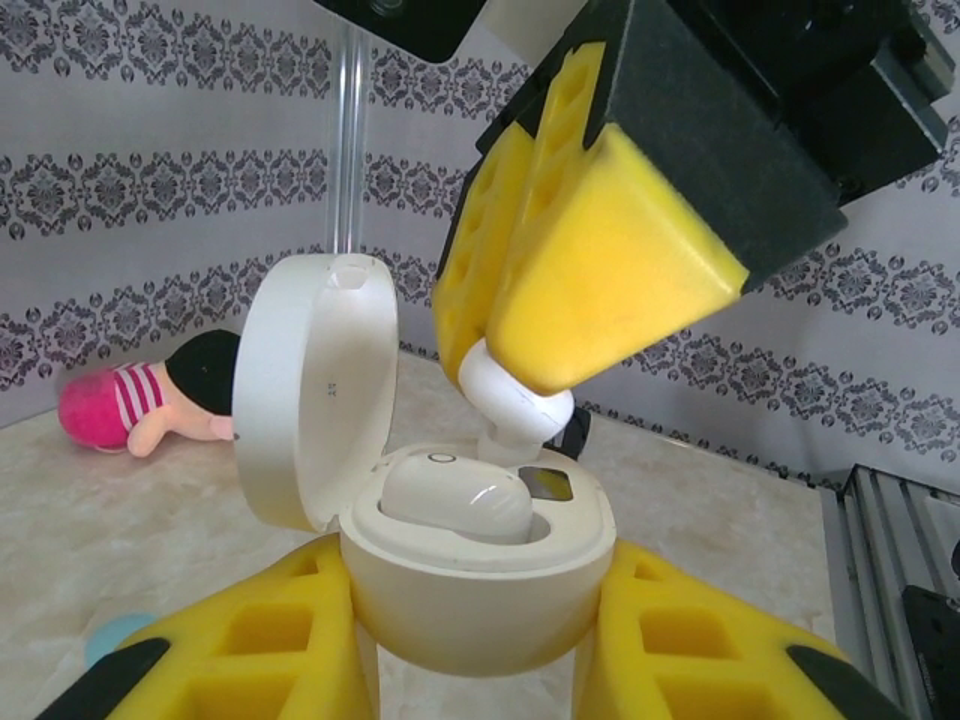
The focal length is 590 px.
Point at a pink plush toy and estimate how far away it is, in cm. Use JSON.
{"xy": [132, 413], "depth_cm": 50.9}
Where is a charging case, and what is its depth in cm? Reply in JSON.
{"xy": [468, 612], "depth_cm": 6.9}
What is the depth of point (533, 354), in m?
0.095
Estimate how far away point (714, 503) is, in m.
0.575
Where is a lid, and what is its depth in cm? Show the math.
Pixel: (312, 393)
Edge pixels: (301, 530), (326, 253)
Size in pixels = sqrt((326 - 301)^2 + (530 - 253)^2) = 278 px
True size ≈ 3.8 cm
Depth = focal length * true size / size in pixels = 590 * 3.8 / 278 = 8.1 cm
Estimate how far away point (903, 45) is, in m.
0.110
